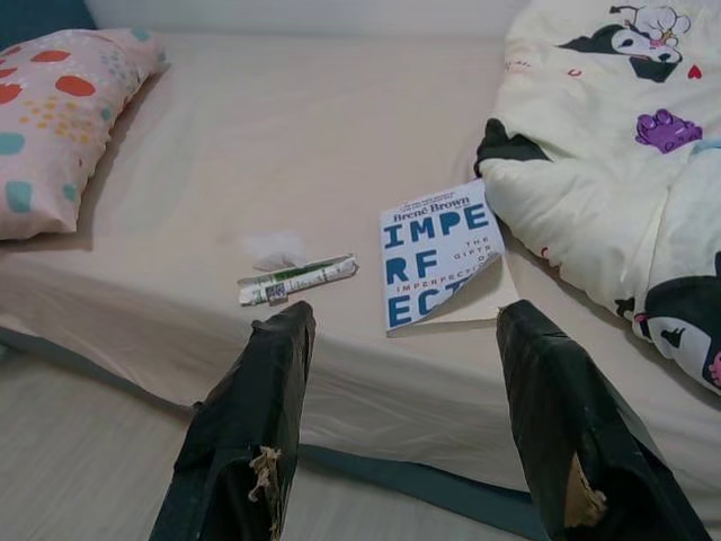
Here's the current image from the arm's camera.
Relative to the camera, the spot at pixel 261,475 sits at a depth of 0.063 metres.
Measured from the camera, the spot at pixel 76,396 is 0.999 metres away.
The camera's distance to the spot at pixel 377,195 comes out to 0.642 metres.
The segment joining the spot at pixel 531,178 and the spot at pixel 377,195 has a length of 0.229 metres.
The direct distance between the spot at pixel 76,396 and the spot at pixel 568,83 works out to 1.135 metres.
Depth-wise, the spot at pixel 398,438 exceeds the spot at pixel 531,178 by 0.073 metres.
